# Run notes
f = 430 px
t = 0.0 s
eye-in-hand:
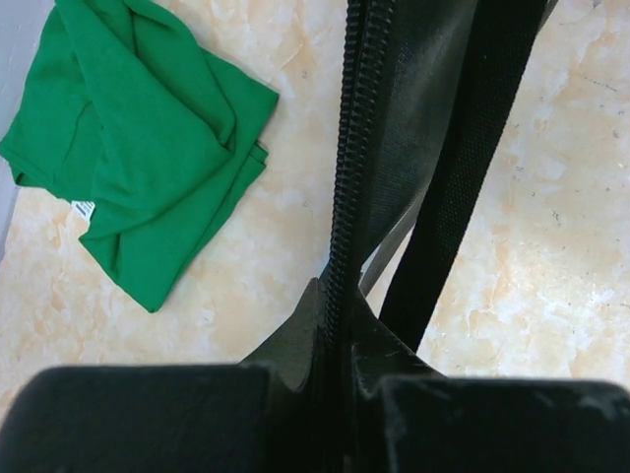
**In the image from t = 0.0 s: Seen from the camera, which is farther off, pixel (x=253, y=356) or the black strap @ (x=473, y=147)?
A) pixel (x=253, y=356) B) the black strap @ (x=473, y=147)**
B)

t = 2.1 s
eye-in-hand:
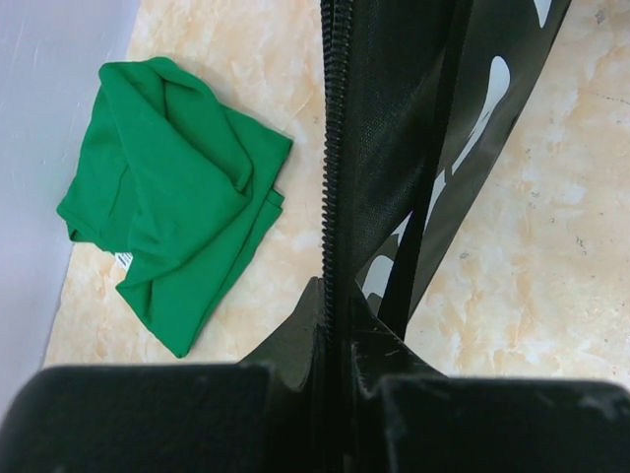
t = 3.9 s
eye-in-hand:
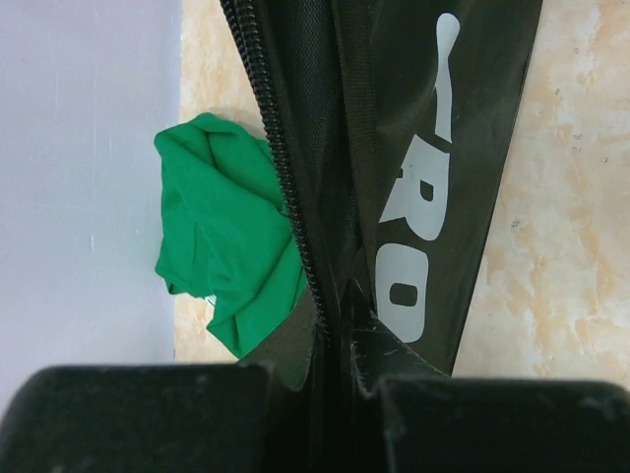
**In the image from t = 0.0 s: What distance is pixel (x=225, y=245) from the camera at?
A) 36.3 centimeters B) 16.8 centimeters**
A)

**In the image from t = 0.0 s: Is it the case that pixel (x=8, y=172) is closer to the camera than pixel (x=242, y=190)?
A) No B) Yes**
A)

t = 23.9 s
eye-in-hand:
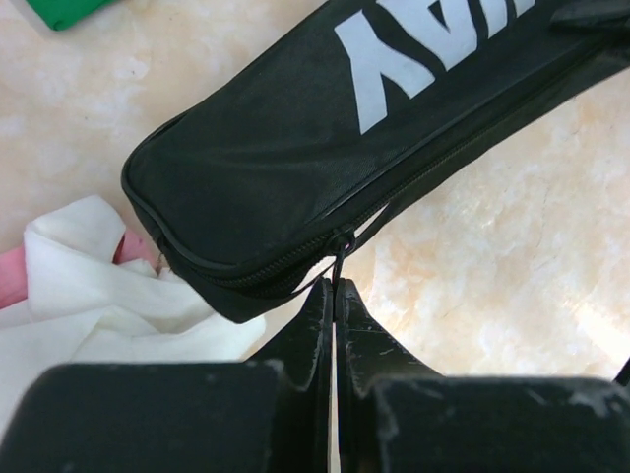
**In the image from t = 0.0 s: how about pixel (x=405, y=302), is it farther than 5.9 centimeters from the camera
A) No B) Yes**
B)

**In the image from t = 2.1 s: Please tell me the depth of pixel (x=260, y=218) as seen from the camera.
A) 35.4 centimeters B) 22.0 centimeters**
A)

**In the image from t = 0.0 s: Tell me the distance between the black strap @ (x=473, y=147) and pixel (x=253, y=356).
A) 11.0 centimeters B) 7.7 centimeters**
B)

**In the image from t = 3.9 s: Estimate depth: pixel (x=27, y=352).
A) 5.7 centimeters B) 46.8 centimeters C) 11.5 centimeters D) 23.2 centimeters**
B)

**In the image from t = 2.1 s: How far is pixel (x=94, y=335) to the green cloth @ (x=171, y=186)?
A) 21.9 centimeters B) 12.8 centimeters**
A)

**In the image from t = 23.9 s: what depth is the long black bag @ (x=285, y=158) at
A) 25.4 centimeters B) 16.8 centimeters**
B)

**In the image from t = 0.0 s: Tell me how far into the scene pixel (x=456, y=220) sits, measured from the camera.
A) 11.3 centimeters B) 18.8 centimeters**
A)

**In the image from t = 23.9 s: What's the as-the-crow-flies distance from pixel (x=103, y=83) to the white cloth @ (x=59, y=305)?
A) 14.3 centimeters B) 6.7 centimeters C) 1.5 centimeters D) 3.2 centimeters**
A)

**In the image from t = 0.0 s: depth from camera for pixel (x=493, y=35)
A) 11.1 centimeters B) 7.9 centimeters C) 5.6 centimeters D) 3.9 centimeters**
A)

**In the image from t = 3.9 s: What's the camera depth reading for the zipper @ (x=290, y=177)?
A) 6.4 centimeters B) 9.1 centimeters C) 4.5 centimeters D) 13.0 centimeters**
B)

